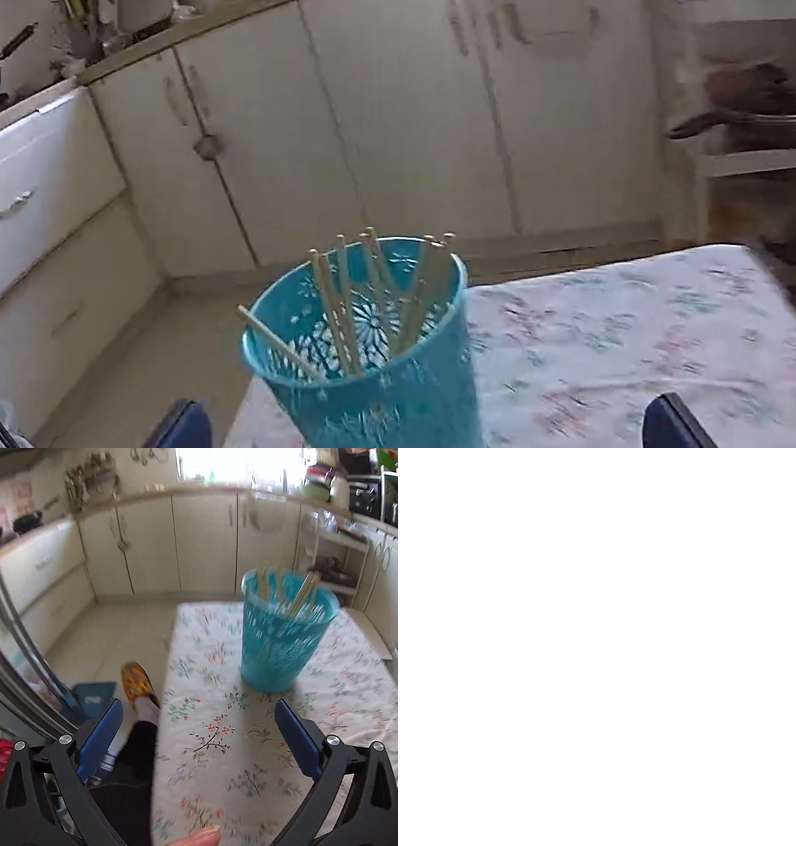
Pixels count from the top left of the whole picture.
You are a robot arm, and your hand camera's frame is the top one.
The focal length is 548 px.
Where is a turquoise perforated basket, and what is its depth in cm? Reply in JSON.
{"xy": [380, 383], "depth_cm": 24.9}
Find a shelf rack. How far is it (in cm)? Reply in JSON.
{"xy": [766, 85], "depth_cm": 86.2}
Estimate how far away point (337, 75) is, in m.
1.17
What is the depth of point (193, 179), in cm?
138.2
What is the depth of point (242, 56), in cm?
117.8
